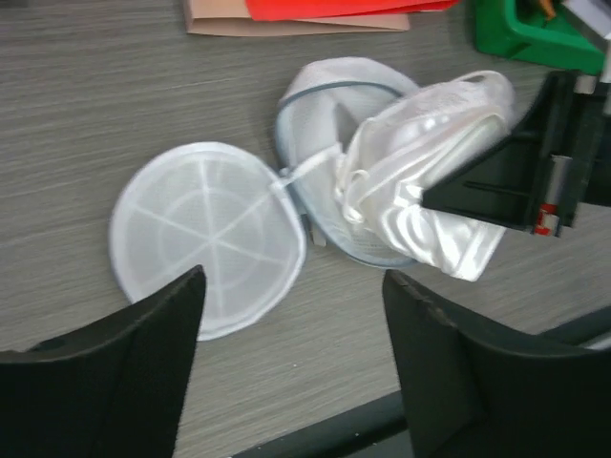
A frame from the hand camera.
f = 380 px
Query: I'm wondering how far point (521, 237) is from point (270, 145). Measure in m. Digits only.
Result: 0.304
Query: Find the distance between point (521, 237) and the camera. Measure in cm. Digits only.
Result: 42.8
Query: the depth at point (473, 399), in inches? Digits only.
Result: 2.9
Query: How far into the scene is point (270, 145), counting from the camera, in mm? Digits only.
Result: 356
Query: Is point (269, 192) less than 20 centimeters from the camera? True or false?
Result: False.
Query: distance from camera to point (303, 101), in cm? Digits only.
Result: 34.8
